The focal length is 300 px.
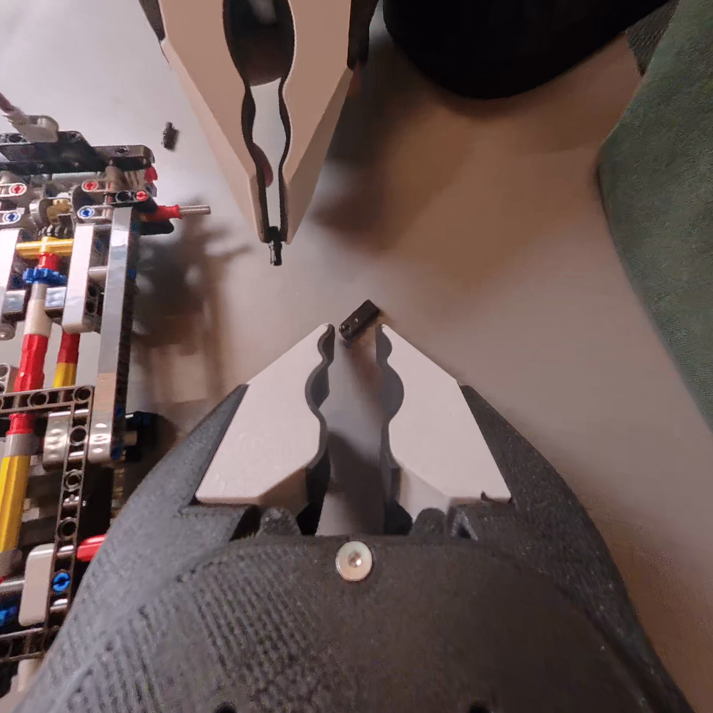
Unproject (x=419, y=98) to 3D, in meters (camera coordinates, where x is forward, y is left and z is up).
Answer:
(0.179, -0.038, 0.155)

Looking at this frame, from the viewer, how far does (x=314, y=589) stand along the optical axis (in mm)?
47

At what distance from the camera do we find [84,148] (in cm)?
14.4

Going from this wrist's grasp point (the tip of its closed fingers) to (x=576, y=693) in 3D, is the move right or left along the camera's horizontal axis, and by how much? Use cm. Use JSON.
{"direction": "right", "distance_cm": 2.8}

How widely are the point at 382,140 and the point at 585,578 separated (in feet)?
0.688

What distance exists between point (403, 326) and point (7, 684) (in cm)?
19.0

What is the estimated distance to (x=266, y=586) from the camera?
47 mm

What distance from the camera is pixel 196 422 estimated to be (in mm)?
160

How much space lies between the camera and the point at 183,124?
0.198 m

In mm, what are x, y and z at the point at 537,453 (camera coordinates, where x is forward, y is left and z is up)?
(74, -45, -24)

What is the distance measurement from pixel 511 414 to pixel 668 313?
0.083 m

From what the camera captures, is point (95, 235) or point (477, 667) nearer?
point (477, 667)

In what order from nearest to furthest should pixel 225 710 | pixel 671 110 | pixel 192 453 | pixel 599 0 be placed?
pixel 225 710 < pixel 192 453 < pixel 671 110 < pixel 599 0

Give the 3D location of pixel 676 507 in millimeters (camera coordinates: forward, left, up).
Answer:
(126, -135, -64)

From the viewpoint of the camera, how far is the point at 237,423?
3.20 inches

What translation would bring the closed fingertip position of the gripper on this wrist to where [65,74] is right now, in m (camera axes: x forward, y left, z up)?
(0.067, 0.214, 0.193)

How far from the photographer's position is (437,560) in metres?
0.050

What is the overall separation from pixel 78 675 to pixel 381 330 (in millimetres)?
112

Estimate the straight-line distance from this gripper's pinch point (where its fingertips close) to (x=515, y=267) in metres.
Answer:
0.088

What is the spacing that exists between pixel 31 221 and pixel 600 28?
12.19 inches

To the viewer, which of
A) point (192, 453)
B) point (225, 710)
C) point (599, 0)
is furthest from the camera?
point (599, 0)

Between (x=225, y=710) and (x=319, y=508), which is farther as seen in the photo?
(x=319, y=508)

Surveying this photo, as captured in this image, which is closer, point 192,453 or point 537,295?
point 192,453

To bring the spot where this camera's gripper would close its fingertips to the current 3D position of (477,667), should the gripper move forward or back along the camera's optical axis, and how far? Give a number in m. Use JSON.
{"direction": "back", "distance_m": 0.113}

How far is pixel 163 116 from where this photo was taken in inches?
7.94

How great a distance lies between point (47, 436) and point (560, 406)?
214mm

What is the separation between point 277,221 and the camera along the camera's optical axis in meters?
0.175
